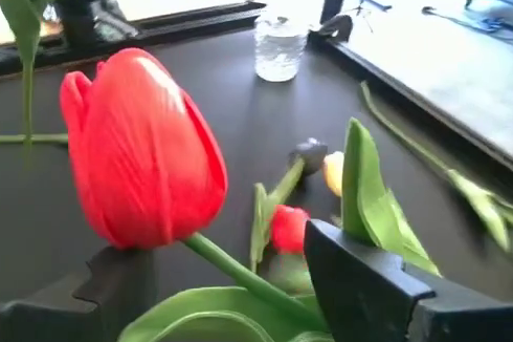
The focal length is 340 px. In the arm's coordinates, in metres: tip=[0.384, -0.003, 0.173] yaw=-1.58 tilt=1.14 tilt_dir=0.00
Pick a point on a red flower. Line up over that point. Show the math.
Red flower: at (146, 158)
Going straight down, the gripper lands: below the picture
Offset right in the picture ≈ -0.024 m
Offset up in the picture ≈ -0.006 m (as if seen from straight overhead; perspective puts the point's pixel above the landing spot)
Picture right, in the arm's axes = (cos(yaw), sin(yaw)) = (cos(-1.58), sin(-1.58)) = (-0.009, -1.000)
Picture up, in the arm's axes = (-sin(yaw), cos(yaw)) = (1.000, -0.009)
Move = offset right * picture right + offset up * picture up = -0.024 * (-0.009, -1.000) + (-0.006) * (1.000, -0.009) = (-0.006, 0.024) m
New position = tip + move = (0.384, -0.003) + (-0.006, 0.024) = (0.378, 0.021) m
Distance to move = sqrt((-0.006)^2 + 0.024^2) = 0.025 m
Lined up to begin with (within 0.02 m)? 0.025 >= 0.02, so no
